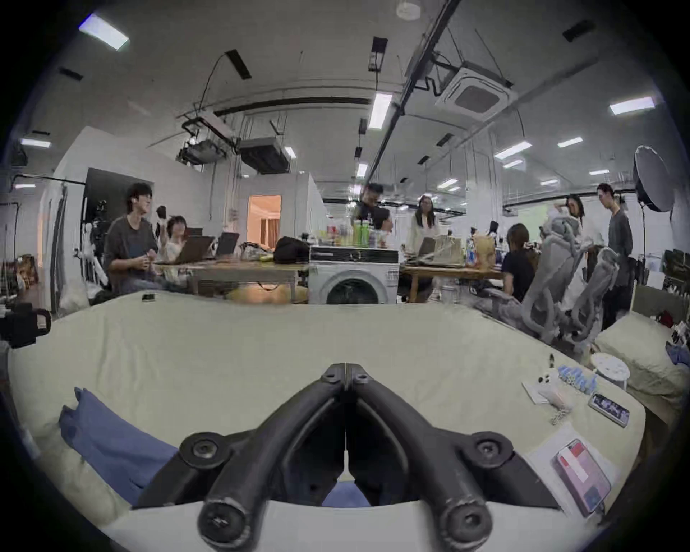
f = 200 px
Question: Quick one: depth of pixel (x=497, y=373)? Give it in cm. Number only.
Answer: 37.5

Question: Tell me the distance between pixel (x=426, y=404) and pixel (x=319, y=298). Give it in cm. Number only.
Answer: 106.0

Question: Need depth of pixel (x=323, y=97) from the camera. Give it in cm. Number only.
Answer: 283.7

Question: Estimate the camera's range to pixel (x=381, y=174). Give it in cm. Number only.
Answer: 804.9

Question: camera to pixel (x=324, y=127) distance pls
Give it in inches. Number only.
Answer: 225.7

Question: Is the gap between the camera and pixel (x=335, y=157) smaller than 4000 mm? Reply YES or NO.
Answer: NO

